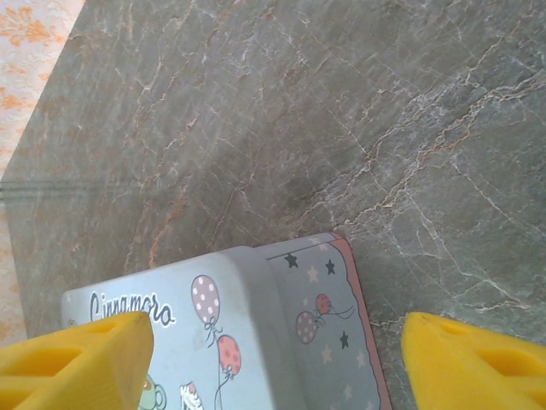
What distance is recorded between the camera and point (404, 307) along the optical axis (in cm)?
14.7

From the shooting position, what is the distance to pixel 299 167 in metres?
0.178

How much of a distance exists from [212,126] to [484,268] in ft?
0.566

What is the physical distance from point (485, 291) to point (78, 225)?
398mm

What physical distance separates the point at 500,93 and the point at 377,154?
0.165 feet

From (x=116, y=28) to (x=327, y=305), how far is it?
30.7cm

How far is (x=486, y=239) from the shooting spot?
125 mm

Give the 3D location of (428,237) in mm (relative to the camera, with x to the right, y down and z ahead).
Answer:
(64, 15, 139)

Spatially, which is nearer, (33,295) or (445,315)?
(445,315)

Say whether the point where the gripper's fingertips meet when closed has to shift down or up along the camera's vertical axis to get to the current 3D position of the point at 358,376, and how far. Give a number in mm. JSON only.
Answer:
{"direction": "down", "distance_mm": 37}

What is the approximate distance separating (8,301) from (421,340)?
2.497 ft

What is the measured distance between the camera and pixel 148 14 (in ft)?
0.866

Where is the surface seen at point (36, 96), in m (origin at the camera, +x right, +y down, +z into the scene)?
(-0.334, -0.146, 0.460)

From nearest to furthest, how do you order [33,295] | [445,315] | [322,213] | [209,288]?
1. [209,288]
2. [445,315]
3. [322,213]
4. [33,295]

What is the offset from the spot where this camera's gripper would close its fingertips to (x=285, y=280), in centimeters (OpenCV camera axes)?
(0.3, -0.7, 2.6)

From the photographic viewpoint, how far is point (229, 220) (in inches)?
8.50

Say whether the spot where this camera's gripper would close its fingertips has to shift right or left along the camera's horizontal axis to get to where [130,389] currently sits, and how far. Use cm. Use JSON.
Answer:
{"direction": "left", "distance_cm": 3.7}

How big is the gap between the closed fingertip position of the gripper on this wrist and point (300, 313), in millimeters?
28

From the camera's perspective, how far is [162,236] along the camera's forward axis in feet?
0.880

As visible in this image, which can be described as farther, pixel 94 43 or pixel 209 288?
pixel 94 43

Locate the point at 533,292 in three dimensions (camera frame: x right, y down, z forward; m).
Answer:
(0.091, 0.032, 0.117)

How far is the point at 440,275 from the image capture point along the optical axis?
0.136 m

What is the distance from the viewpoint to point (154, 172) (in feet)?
0.886

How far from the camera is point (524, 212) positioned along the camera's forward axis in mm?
117

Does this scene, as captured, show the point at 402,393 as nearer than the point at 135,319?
No

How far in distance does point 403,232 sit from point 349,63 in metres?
0.082

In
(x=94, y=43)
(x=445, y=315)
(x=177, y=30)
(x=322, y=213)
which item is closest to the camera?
(x=445, y=315)
